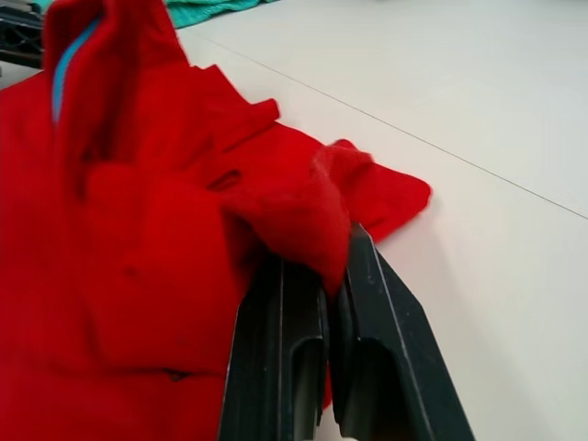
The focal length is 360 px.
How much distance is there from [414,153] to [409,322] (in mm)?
182

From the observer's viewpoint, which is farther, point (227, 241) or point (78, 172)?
point (78, 172)

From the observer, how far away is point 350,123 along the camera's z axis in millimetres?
249

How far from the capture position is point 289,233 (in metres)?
0.06

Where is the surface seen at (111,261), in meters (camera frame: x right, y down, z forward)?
(-0.069, 0.016, 0.134)

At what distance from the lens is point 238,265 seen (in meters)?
0.07

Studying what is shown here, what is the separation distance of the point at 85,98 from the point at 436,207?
180mm

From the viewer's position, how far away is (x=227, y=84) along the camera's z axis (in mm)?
248

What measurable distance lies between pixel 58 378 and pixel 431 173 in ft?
0.65

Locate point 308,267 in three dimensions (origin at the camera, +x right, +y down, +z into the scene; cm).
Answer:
(0.3, 0.9, 6.6)

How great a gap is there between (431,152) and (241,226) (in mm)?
184

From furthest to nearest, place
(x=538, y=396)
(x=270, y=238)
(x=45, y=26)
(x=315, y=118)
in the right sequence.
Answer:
(x=315, y=118) → (x=45, y=26) → (x=538, y=396) → (x=270, y=238)

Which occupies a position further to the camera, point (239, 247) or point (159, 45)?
point (159, 45)

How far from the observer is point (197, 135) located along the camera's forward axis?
0.21 m

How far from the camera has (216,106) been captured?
0.23 metres

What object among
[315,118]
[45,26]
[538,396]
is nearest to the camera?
[538,396]

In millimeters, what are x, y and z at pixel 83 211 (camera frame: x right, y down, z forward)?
(-90, -3, 153)

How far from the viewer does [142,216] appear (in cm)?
15.0

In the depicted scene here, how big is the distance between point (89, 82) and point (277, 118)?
0.364ft

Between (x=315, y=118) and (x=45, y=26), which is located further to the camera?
(x=315, y=118)

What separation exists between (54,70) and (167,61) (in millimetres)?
65

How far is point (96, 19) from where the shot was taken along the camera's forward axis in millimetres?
168

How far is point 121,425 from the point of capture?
10.6 centimetres
